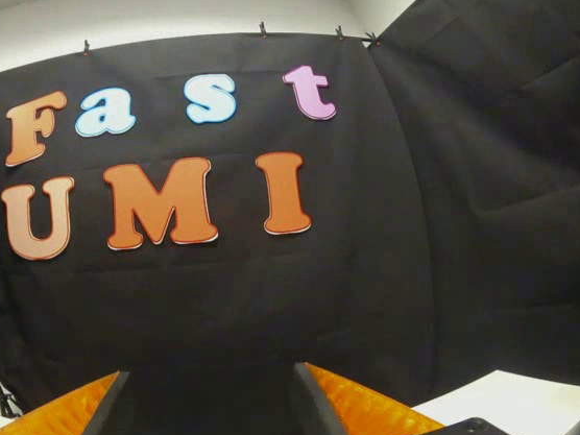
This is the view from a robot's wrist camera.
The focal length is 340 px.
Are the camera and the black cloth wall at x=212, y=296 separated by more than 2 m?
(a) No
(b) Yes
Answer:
a
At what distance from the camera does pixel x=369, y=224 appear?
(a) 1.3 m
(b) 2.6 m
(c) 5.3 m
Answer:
a
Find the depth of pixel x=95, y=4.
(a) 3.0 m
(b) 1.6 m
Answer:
b
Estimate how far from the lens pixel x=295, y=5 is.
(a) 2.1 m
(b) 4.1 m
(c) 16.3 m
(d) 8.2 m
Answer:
a
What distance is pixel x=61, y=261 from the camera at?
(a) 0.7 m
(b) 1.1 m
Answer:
b
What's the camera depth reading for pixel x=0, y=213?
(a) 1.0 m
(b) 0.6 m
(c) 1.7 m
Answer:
a
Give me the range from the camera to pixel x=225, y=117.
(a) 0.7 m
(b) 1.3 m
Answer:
b
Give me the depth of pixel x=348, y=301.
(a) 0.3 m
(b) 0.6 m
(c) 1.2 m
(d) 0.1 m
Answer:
c
